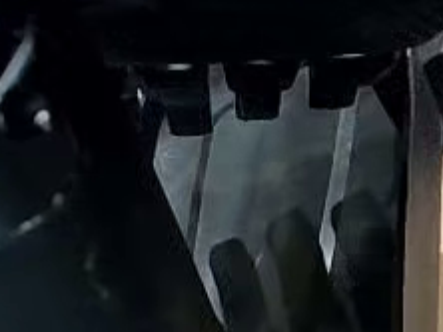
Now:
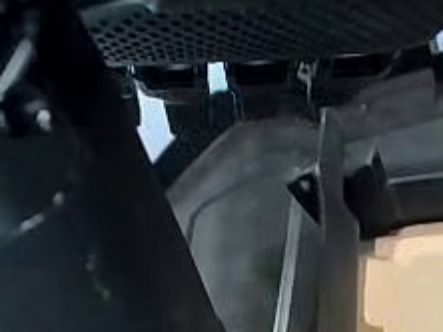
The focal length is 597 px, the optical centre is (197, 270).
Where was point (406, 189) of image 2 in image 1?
out of view
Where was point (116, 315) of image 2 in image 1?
on the gripper
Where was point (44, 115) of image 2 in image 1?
on the gripper
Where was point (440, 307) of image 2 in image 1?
out of view
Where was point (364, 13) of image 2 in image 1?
on the gripper
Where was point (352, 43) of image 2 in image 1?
on the gripper
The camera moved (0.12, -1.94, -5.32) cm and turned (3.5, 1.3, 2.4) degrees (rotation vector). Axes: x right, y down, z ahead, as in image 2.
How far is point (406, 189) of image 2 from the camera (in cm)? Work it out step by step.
Match in image 1: out of view, so can't triangulate
Estimated depth ≈ 28.8 cm
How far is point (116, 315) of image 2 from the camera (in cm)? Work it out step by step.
Match in image 1: it moves with the camera, so can't triangulate
Estimated depth ≈ 5.8 cm
